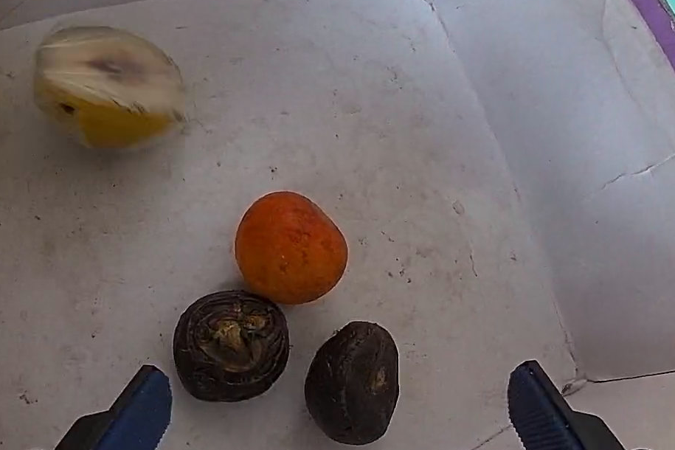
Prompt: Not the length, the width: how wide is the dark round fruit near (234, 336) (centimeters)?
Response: 3.8

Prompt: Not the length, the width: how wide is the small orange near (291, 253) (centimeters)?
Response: 3.7

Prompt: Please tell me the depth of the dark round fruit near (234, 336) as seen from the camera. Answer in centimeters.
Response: 13.6

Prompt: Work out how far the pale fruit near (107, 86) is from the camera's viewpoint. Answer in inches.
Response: 5.0

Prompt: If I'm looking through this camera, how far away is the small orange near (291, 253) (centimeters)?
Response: 14.0

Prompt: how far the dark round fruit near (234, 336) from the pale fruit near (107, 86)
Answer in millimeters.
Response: 91

